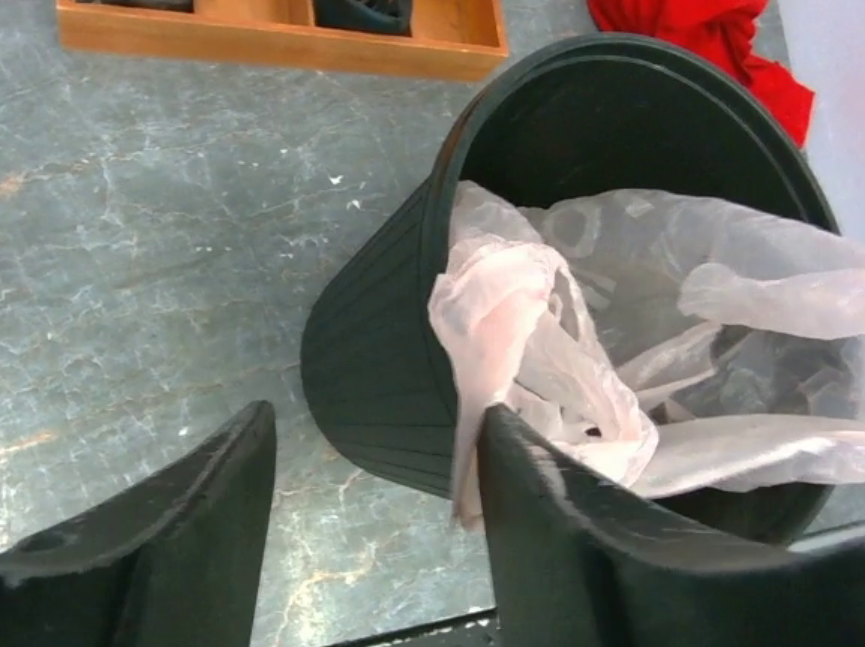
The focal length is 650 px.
Along the camera's depth axis, the tray @ column 251, row 26 relative to the trash bag @ column 748, row 339 is farther.
In the photo, the trash bin @ column 612, row 114 appears, relative to the tray @ column 251, row 26, more to the right.
Sliding the trash bag @ column 748, row 339 over to the trash bin @ column 612, row 114 would move it in the image in this vertical direction: up.
To line up with the gripper, the trash bag @ column 748, row 339 must be moved to the left in this image.
Toward the tray @ column 251, row 26, the trash bag @ column 748, row 339 must move in the image in this vertical direction: up.
